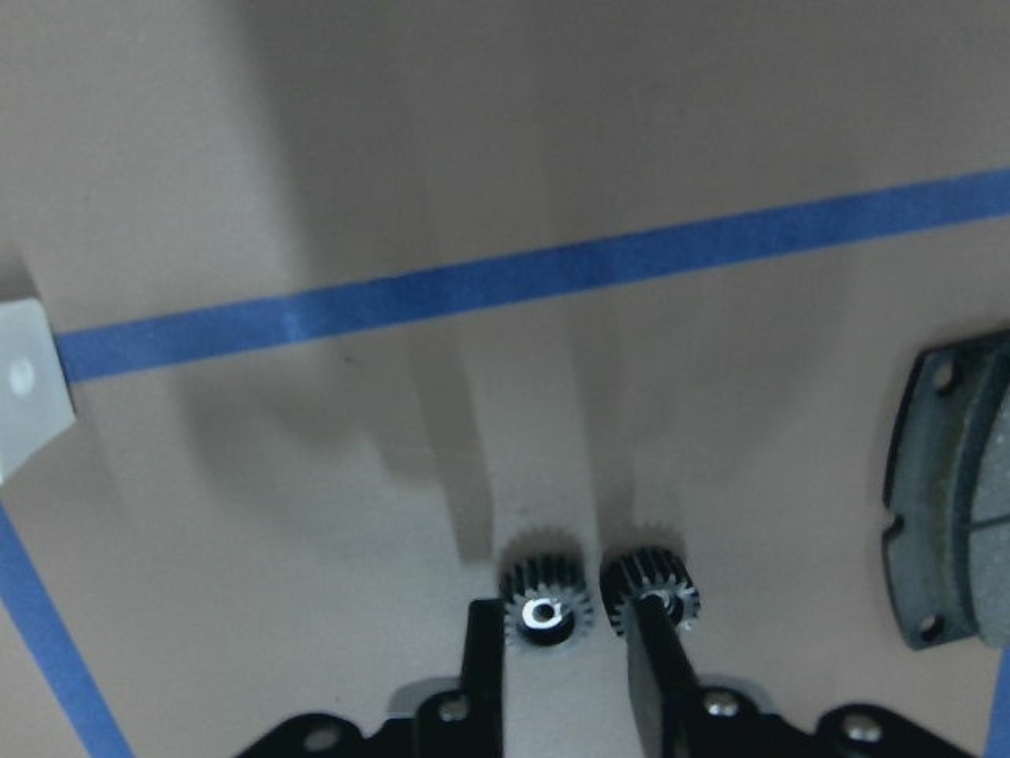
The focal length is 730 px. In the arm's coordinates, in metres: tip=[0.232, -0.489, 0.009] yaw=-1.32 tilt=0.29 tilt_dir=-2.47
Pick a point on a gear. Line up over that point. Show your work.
Gear: at (647, 572)
Spot straight below the gripper: (557, 614)
Error right in the picture ~ 0.020 m
Error up in the picture ~ 0.009 m
Picture right, in the arm's axes = (cos(yaw), sin(yaw)) = (cos(-1.32), sin(-1.32)) = (0.248, -0.969)
Picture up, in the arm's axes = (-sin(yaw), cos(yaw)) = (0.969, 0.248)
Move = error right * picture right + error up * picture up = 0.020 * (0.248, -0.969) + 0.009 * (0.969, 0.248) = (0.014, -0.017) m
Goal = tip + move = (0.232, -0.489) + (0.014, -0.017) = (0.246, -0.506) m
Distance to move = sqrt(0.014**2 + (-0.017)**2) = 0.022 m
Already lined up (within 0.02 m)? 0.022 >= 0.02, so no
